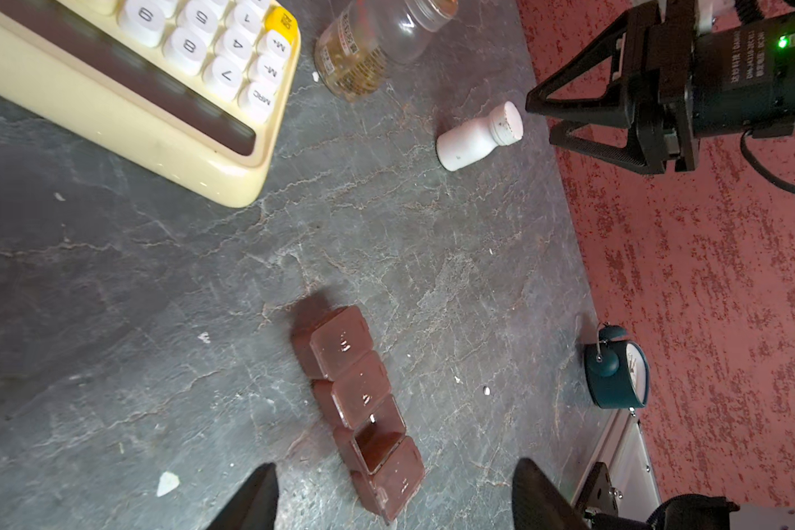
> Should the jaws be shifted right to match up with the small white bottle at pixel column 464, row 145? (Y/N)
Y.
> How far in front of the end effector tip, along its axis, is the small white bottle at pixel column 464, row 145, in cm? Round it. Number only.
29
